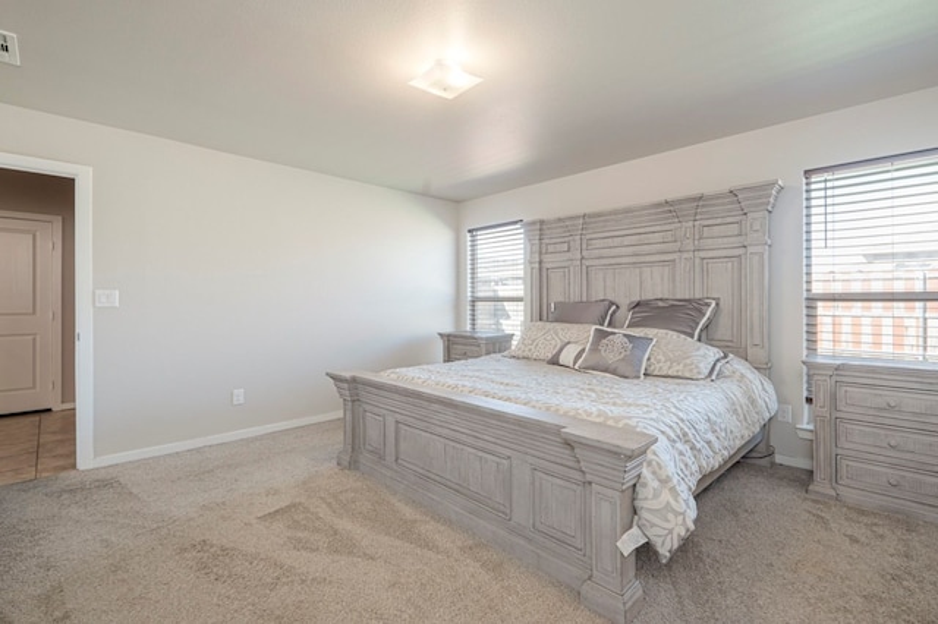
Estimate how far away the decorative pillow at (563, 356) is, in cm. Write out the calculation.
Endpoints: (547, 362), (585, 346)
Actual size ≈ 28.4 cm
Size in the image = √((585 - 547)² + (362 - 346)²) = 41 px
Focal length ≈ 460 px
Distance = focal length · actual size / size in the image = 460 · 28.4 / 41 = 318.6 cm
